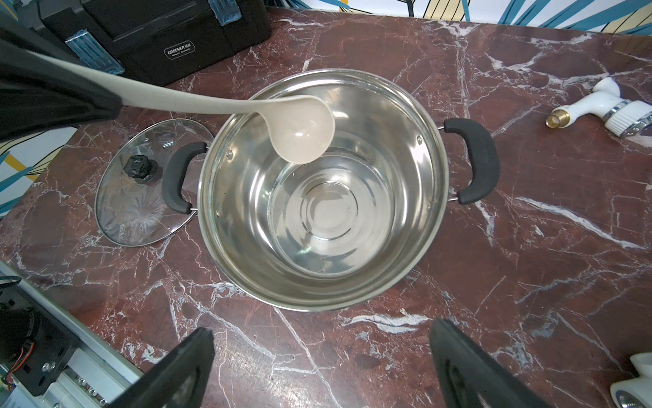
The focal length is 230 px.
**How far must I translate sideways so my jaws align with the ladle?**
left by 2.4 centimetres

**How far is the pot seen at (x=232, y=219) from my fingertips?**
21.5 centimetres

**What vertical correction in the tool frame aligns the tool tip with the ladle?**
up by 2.7 centimetres

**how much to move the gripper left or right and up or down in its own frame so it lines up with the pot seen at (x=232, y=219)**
left by 10.8 centimetres and down by 5.6 centimetres

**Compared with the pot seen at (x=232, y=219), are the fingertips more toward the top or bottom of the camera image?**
bottom

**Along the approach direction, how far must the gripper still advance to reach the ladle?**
23.9 centimetres

